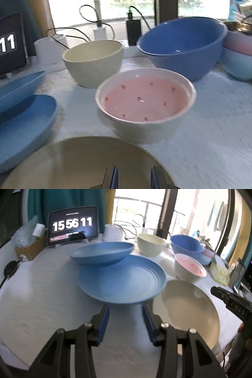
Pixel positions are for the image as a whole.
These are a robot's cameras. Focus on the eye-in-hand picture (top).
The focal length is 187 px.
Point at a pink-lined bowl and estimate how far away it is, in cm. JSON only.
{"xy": [146, 105], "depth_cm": 27.8}
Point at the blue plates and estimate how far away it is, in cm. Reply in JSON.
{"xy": [8, 132], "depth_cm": 26.5}
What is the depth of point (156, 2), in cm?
51.0
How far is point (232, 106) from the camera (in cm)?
27.3
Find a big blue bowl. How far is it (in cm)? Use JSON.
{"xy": [182, 44], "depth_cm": 36.7}
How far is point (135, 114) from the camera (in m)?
0.269
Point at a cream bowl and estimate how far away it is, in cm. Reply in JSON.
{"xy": [92, 65], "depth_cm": 29.8}
